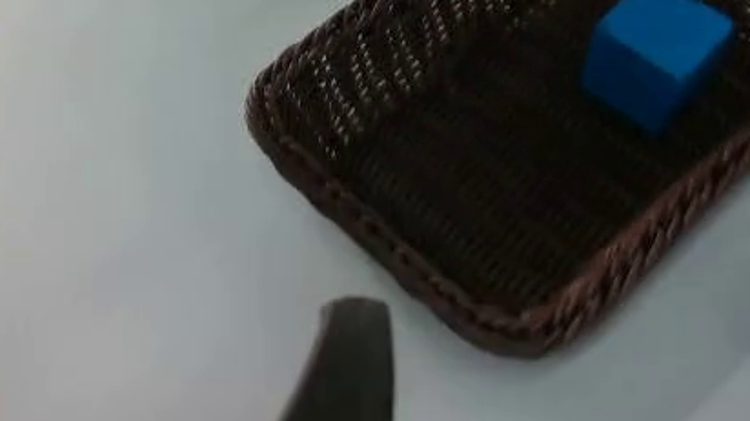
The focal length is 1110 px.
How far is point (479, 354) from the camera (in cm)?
51.8
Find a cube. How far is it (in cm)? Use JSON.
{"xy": [658, 50], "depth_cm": 54.6}
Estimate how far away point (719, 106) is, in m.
0.59
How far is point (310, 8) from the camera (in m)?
0.66
